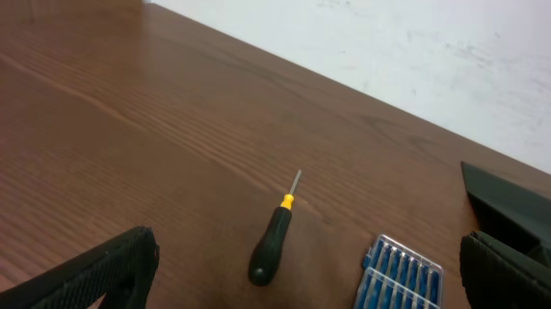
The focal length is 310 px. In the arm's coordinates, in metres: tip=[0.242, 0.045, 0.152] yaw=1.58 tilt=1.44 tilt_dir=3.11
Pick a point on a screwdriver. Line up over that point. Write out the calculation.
Screwdriver: pixel (268, 249)
Going straight down, the gripper lands: below the image
Offset right in the image ≈ 0.009 m
Offset up in the image ≈ 0.103 m
Image right, in the arm's axes = (cos(yaw), sin(yaw)) = (cos(1.58), sin(1.58)) = (-0.009, 1.000)
Image up, in the arm's axes = (-sin(yaw), cos(yaw)) = (-1.000, -0.009)
Move = offset right · image right + offset up · image up = 0.009 · (-0.009, 1.000) + 0.103 · (-1.000, -0.009) = (-0.103, 0.008) m
Goal = tip + move = (0.242, 0.045) + (-0.103, 0.008) = (0.139, 0.053) m
Length of the move = √((-0.103)² + 0.008²) = 0.103 m
Lined up before moving (within 0.02 m)? 0.103 ≥ 0.02, so no
